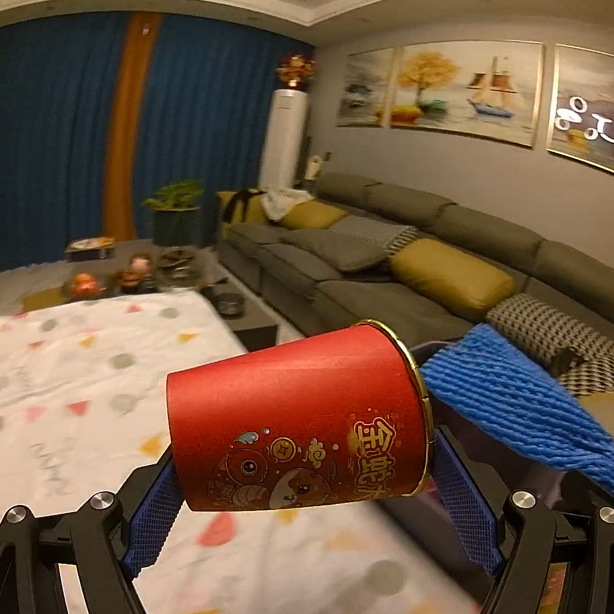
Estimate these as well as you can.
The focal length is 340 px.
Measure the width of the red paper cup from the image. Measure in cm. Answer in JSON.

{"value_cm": 5.5}

